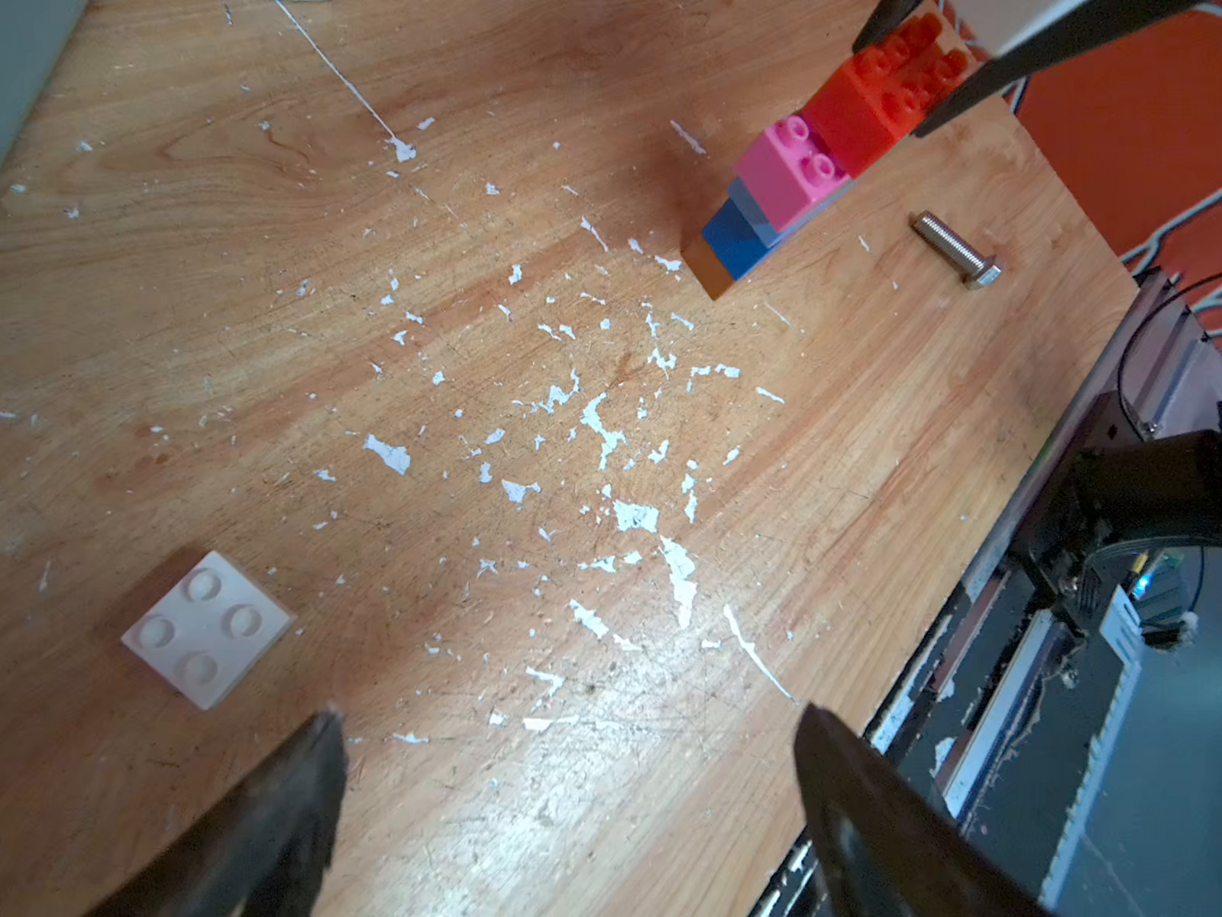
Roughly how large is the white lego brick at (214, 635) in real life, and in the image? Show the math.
Actual size ≈ 3.3 cm
Edges: (167, 594), (250, 667)
Apparent size = √((250 - 167)² + (667 - 594)²) = 111 px
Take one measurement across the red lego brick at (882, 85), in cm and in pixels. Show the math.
Actual size ≈ 3.2 cm
Edges: (857, 55), (917, 126)
Apparent size = √((917 - 857)² + (126 - 55)²) = 93 px
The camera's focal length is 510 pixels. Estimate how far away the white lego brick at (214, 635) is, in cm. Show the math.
Depth = focal length · actual size / apparent size = 510 · 3.3 / 111 = 15.2 cm
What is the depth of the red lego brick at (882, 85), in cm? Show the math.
Depth = focal length · actual size / apparent size = 510 · 3.2 / 93 = 17.5 cm
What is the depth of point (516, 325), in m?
0.24
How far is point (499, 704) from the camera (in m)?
0.20
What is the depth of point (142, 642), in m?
0.15
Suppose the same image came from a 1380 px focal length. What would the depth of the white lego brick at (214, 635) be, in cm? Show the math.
Depth = focal length · actual size / apparent size = 1380 · 3.3 / 111 = 41.0 cm
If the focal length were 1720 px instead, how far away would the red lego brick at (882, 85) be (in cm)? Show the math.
Depth = focal length · actual size / apparent size = 1720 · 3.2 / 93 = 59.2 cm
